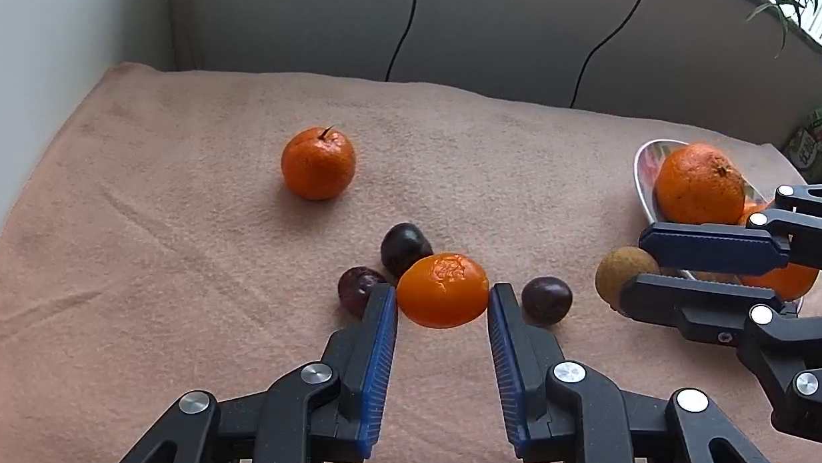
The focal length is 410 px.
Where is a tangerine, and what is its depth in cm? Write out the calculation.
Position in the image: (441, 289)
Edges: (396, 290), (488, 290)
Size in pixels = 488 − 396 = 92 px
Actual size ≈ 2.7 cm
Depth = focal length × actual size / size in pixels = 410 × 2.7 / 92 = 12.0 cm
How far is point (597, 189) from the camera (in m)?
0.282
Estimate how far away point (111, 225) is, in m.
0.166
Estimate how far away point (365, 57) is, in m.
0.433
